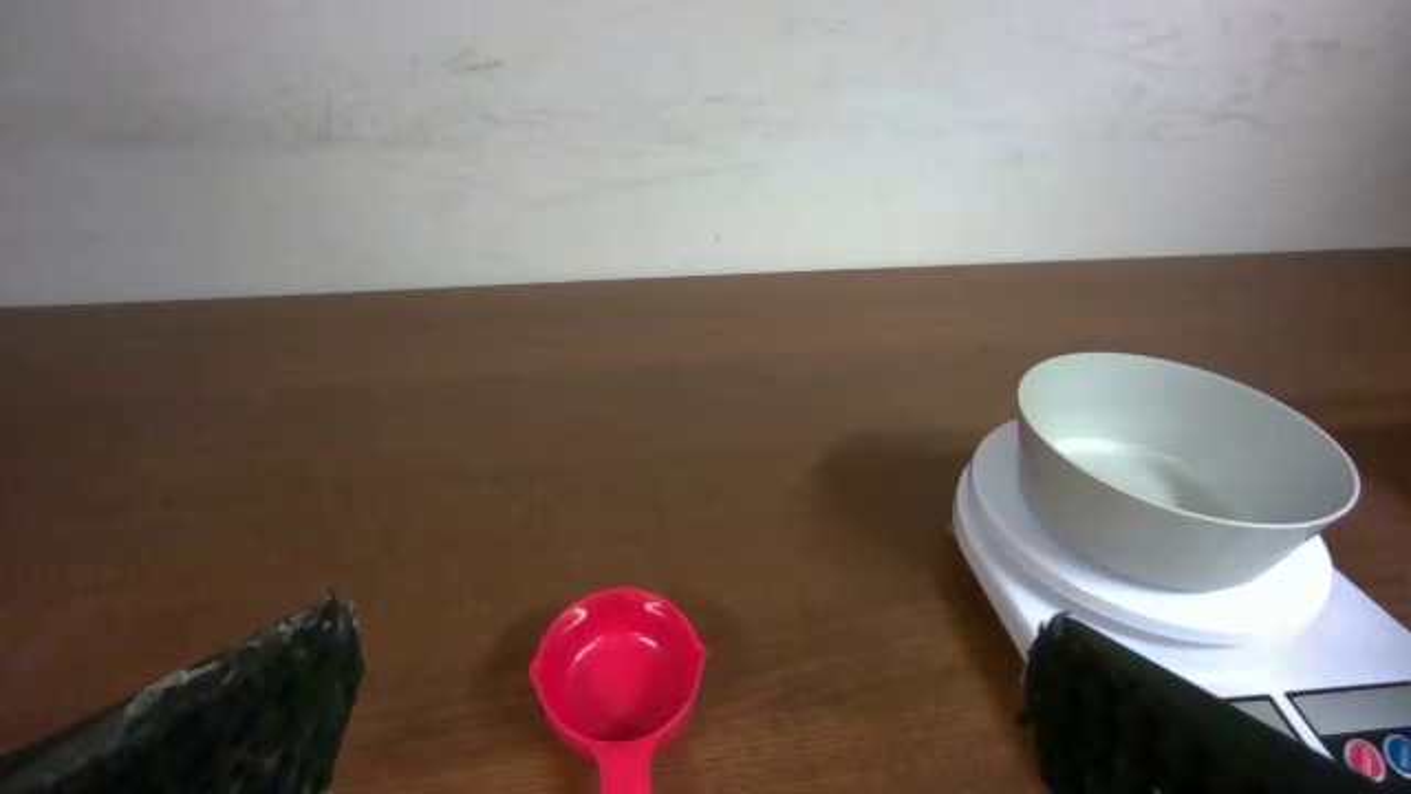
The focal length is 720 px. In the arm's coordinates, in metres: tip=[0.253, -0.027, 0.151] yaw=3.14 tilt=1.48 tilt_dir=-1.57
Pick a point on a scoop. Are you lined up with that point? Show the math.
Scoop: pixel (620, 660)
Spot straight below the gripper: below the picture
Error right in the picture ≈ -0.031 m
Error up in the picture ≈ 0.117 m
Picture right, in the arm's axes = (cos(yaw), sin(yaw)) = (cos(3.14), sin(3.14)) = (-1.000, 0.002)
Picture up, in the arm's axes = (-sin(yaw), cos(yaw)) = (-0.002, -1.000)
Move = error right × picture right + error up × picture up = -0.031 × (-1.000, 0.002) + 0.117 × (-0.002, -1.000) = (0.031, -0.117) m
Target = tip + move = (0.253, -0.027) + (0.031, -0.117) = (0.284, -0.144) m
Length of the move = √(0.031² + (-0.117)²) = 0.121 m
Lined up (within 0.02 m)? 0.121 ≥ 0.02, so no
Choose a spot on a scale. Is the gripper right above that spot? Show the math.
Scale: pixel (1286, 642)
Spot straight below the gripper: below the picture
Error right in the picture ≈ 0.225 m
Error up in the picture ≈ 0.120 m
Picture right, in the arm's axes = (cos(yaw), sin(yaw)) = (cos(3.14), sin(3.14)) = (-1.000, 0.002)
Picture up, in the arm's axes = (-sin(yaw), cos(yaw)) = (-0.002, -1.000)
Move = error right × picture right + error up × picture up = 0.225 × (-1.000, 0.002) + 0.120 × (-0.002, -1.000) = (-0.225, -0.120) m
Target = tip + move = (0.253, -0.027) + (-0.225, -0.120) = (0.028, -0.147) m
Length of the move = √((-0.225)² + (-0.120)²) = 0.255 m
Lined up (within 0.02 m)? 0.255 ≥ 0.02, so no
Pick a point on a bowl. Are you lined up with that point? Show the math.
Bowl: pixel (1182, 477)
Spot straight below the gripper: below the picture
Error right in the picture ≈ 0.219 m
Error up in the picture ≈ 0.195 m
Picture right, in the arm's axes = (cos(yaw), sin(yaw)) = (cos(3.14), sin(3.14)) = (-1.000, 0.002)
Picture up, in the arm's axes = (-sin(yaw), cos(yaw)) = (-0.002, -1.000)
Move = error right × picture right + error up × picture up = 0.219 × (-1.000, 0.002) + 0.195 × (-0.002, -1.000) = (-0.219, -0.195) m
Target = tip + move = (0.253, -0.027) + (-0.219, -0.195) = (0.034, -0.222) m
Length of the move = √((-0.219)² + (-0.195)²) = 0.293 m
Lined up (within 0.02 m)? 0.293 ≥ 0.02, so no
